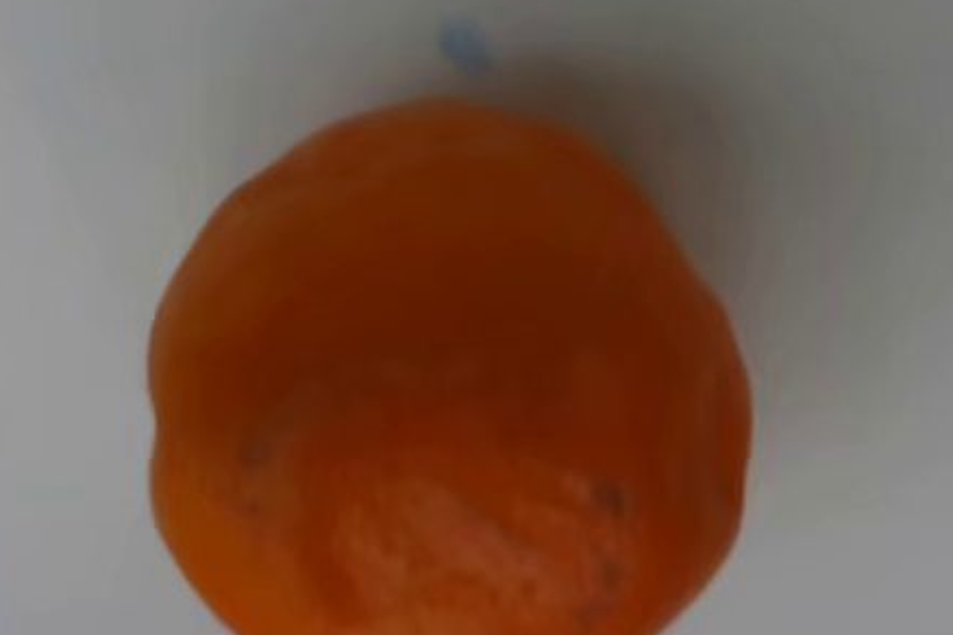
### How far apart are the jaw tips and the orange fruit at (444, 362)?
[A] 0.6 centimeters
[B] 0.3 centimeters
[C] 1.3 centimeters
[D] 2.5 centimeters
D

